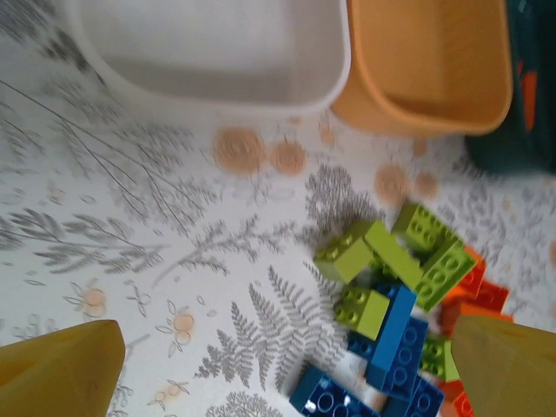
**Could you estimate how far the blue brick at [402, 373] is from the fingertips of the gripper (centimeters)? Just the number.**
22.2

**By how much, and which way, is the blue lego at [319, 397] off to the side of the gripper (centimeters)? Just the number. Use signs: + is right.**
2.5

**Give the sideways, vertical and forward/back distances from the fingertips to the white bowl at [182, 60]. I need it in centimeters. Just the number. Count right and up and forward as positive.**
(-7.4, 6.2, 19.7)

**In the wrist cam, what up/down offset separates the end effector's pointing axis from the blue lego at [319, 397] (centimeters)? Just the number. Count up as positive.**
-15.3

**how far away is the blue lego at [319, 397] from the camera in this shot
I need it in centimeters. Just the number.**
23.9

